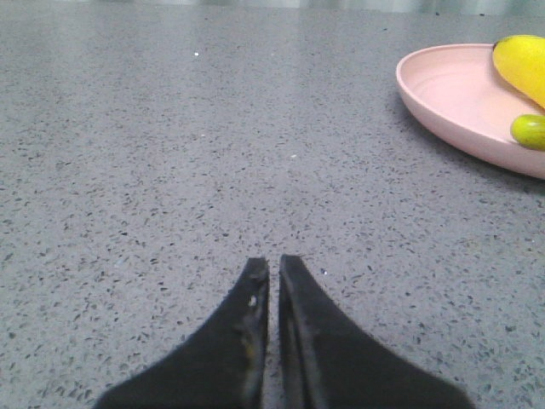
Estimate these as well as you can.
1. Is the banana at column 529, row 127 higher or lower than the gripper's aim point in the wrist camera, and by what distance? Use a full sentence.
To bring the jaws onto the banana at column 529, row 127 vertically in the wrist view, the gripper should travel 2.7 centimetres up.
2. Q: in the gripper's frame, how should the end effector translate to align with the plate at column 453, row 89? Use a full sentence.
Pointing the fingers straight at the plate calls for a shift of 14.8 centimetres right and 2.6 centimetres up.
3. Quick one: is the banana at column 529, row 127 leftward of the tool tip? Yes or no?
No
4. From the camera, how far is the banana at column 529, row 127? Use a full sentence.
The banana at column 529, row 127 is at a depth of 20.5 centimetres.
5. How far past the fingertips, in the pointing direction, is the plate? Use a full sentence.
The gripper's remaining advance to be level with the plate is 24.5 centimetres.
